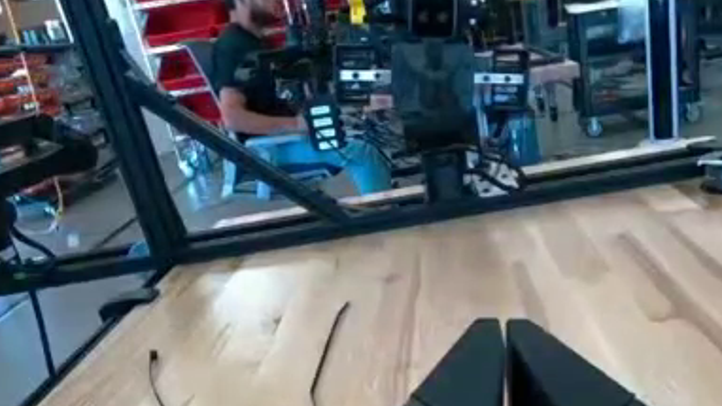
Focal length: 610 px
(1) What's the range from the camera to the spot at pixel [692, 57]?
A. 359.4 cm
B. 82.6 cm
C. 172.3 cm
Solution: A
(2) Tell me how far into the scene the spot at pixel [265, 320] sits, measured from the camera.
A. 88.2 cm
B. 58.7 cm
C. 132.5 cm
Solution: B
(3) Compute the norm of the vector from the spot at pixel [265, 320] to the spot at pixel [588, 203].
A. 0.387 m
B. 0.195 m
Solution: A
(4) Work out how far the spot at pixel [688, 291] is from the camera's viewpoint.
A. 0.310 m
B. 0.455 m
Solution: B
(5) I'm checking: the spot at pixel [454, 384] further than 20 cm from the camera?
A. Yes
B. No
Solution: B
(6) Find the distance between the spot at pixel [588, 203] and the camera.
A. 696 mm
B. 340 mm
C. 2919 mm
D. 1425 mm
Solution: A
